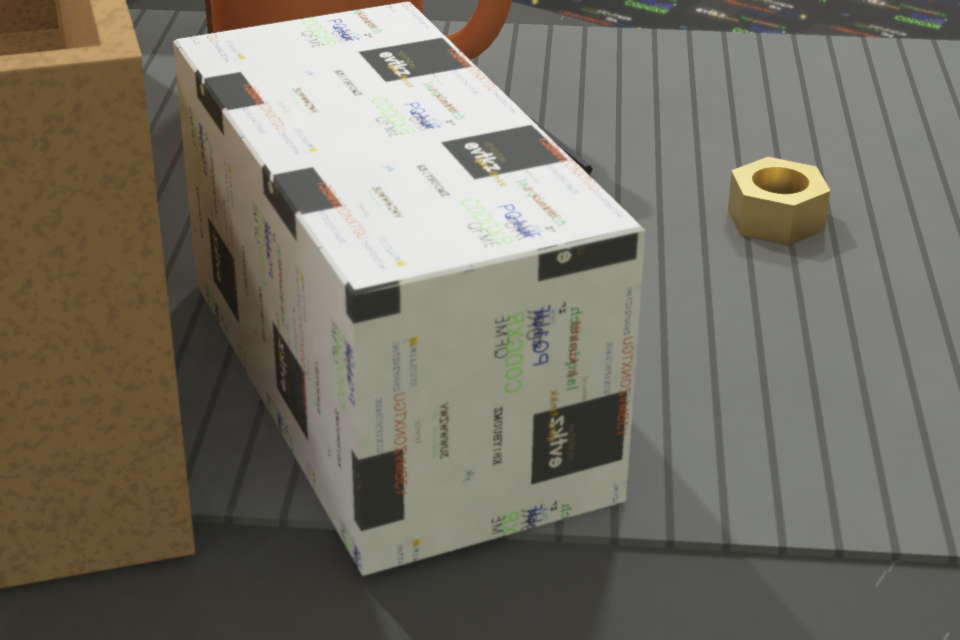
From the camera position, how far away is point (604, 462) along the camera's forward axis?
15.15 inches

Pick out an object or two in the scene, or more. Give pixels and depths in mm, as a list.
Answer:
- nut (778, 200): 488 mm

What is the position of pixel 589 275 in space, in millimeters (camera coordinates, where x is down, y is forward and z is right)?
(-9, 355, 23)

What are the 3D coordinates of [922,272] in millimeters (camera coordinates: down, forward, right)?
(-13, 482, 125)

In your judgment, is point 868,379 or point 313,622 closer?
point 313,622

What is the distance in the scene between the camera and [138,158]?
1.062 ft

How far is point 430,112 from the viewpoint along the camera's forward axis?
0.398 m

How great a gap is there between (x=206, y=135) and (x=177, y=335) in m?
0.060

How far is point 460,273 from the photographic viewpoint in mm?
340

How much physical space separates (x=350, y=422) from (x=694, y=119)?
24.5 centimetres

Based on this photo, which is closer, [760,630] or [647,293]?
[760,630]

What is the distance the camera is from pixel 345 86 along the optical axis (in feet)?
1.342

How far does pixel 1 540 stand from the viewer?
1.188 ft

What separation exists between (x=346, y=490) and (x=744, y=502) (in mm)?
94

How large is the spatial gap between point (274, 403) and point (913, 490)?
154mm

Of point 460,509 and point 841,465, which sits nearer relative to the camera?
point 460,509

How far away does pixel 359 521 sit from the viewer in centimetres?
36.4

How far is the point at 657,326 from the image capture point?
457 millimetres
